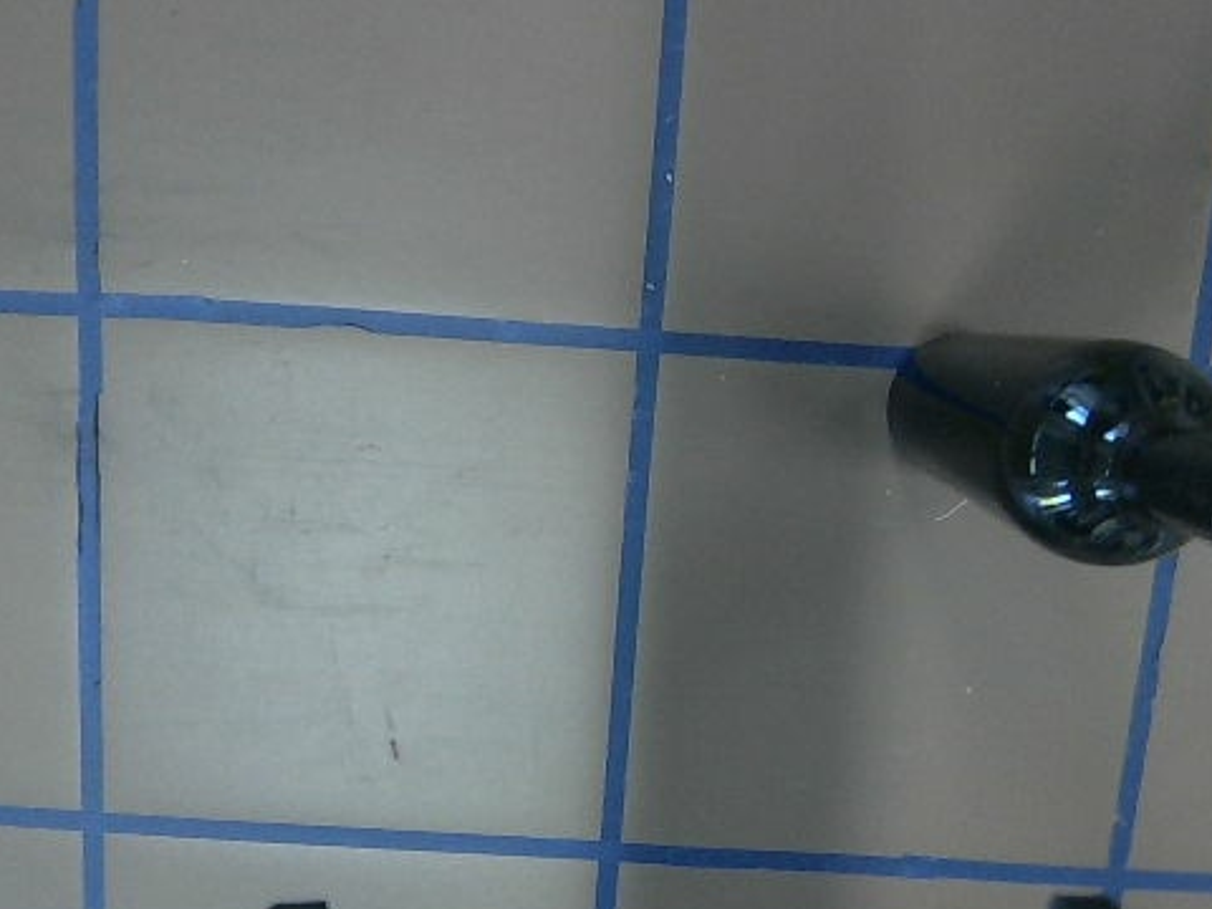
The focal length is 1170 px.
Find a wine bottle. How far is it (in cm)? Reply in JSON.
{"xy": [1102, 440], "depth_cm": 34.6}
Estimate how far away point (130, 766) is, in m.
0.538
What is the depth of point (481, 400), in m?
0.511
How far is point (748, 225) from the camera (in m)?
0.500
